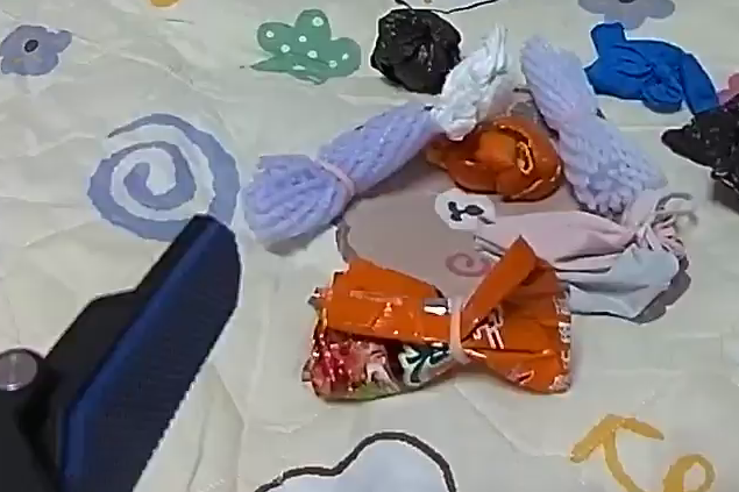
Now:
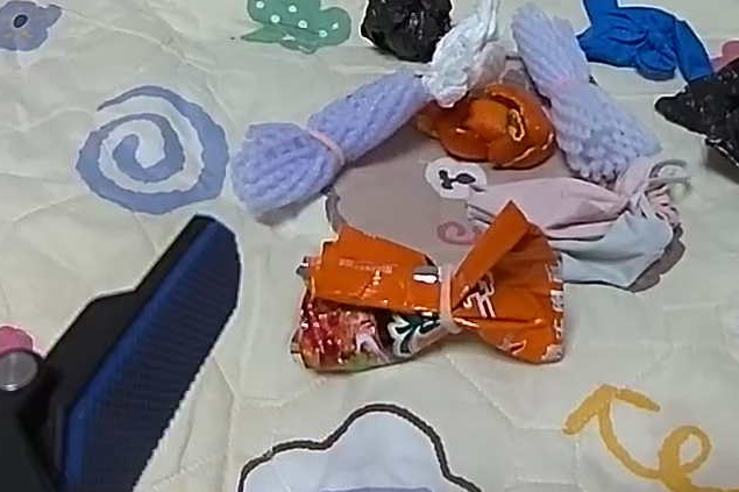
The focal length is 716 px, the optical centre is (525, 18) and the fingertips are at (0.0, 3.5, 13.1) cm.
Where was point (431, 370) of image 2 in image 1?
[440, 399]
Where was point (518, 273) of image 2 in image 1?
[526, 306]
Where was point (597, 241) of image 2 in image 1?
[604, 273]
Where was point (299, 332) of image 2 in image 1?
[311, 361]
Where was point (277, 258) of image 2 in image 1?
[287, 285]
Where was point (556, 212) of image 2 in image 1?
[564, 245]
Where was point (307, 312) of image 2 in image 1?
[319, 342]
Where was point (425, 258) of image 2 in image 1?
[434, 289]
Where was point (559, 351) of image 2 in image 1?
[566, 381]
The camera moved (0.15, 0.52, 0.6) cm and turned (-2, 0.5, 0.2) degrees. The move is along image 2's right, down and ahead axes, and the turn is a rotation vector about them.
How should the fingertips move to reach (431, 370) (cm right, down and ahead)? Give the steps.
In image 1: (440, 399)
Lens distortion: too large to triangulate
Estimated depth ≈ 27.7 cm
Right of the camera ≈ -4.0 cm
Down from the camera ≈ 15.0 cm
Offset = (right, down, depth) − fingertips = (-4.0, 15.0, 27.7) − (0.0, 3.5, 13.1) = (-4.0, 11.5, 14.6) cm
If I closed now, would that point be between the fingertips? no
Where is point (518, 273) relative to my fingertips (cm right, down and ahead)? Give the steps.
In image 1: (526, 306)
Lens distortion: too large to triangulate
Estimated depth ≈ 27.7 cm
Right of the camera ≈ -0.3 cm
Down from the camera ≈ 10.4 cm
Offset = (right, down, depth) − fingertips = (-0.3, 10.4, 27.7) − (0.0, 3.5, 13.1) = (-0.3, 6.9, 14.6) cm
If I closed now, would that point be between the fingertips? no
